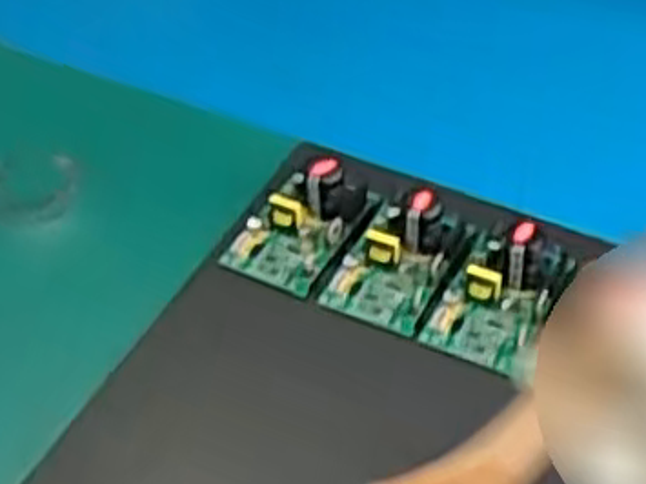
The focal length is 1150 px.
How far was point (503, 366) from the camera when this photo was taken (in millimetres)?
725

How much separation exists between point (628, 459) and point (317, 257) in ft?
1.462

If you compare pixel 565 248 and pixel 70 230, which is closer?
pixel 565 248

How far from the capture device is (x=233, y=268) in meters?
0.789

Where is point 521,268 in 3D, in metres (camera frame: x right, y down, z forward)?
(0.129, 0.017, 0.742)

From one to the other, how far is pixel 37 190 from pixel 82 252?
0.060 meters

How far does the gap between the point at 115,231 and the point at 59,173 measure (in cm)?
6.2

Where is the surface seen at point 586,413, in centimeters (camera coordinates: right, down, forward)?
(8.2, 5.4, 35.4)

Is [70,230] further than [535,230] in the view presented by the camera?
Yes

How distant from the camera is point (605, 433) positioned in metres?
0.353

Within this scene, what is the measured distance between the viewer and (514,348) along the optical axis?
72.6 centimetres

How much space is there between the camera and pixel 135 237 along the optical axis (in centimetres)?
86.3

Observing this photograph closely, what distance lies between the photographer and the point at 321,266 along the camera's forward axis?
0.778 meters

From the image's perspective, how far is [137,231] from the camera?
867 mm

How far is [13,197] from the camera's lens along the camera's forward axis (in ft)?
2.790

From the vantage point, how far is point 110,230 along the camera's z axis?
859mm

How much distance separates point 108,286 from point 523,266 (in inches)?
11.86

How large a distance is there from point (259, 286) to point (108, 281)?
0.433ft

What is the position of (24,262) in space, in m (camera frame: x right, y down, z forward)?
(-0.209, 0.015, 0.825)
